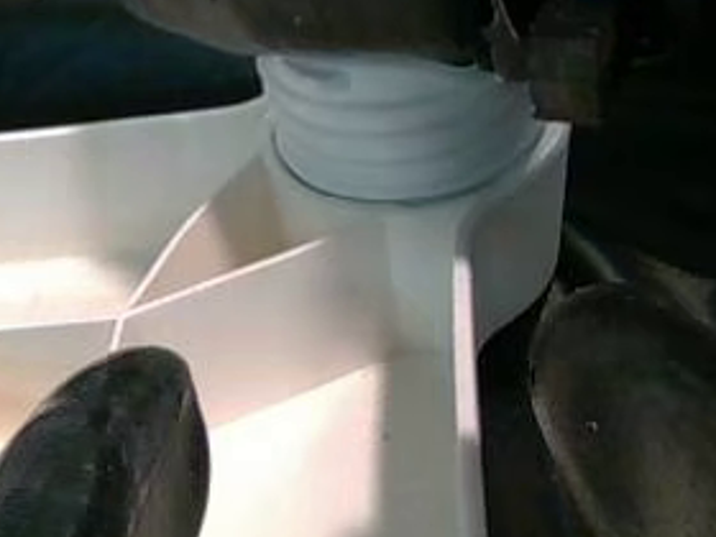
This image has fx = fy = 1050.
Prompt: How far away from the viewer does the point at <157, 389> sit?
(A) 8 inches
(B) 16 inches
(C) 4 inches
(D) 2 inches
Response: (C)

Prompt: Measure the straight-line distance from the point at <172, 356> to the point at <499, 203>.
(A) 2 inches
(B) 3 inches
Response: (B)

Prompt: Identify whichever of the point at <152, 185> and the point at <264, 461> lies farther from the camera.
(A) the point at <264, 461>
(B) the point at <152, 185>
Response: (B)

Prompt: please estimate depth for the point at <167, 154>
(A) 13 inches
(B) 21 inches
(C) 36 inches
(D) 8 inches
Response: (D)

